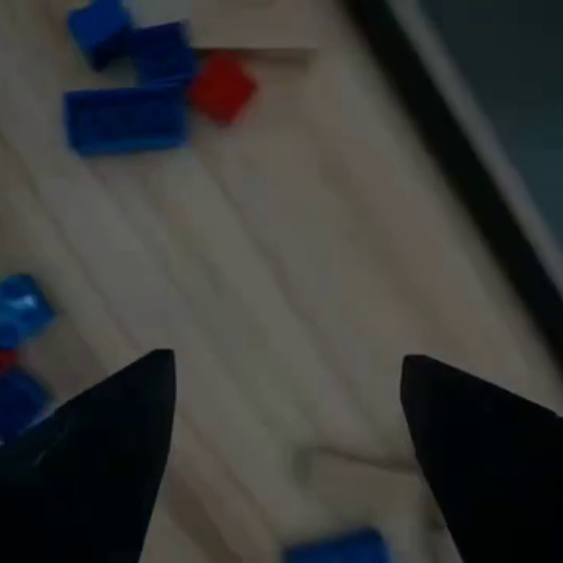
### In the tool frame, what's the up-or-down component of the offset to the red block located at [222, 88] from the tool axis? Answer in a sentence.
You need 5.8 cm up.

### How far ahead of the fingertips is the red block located at [222, 88], measured along the gripper's pointing direction? Tell me briefly.
21.9 cm or so.

### How far in front of the end effector tip, along its axis, is the small blue brick located at [14, 313]? Tell me briefly.
16.1 cm.

### Whether the red block located at [222, 88] is to the gripper's right.
no

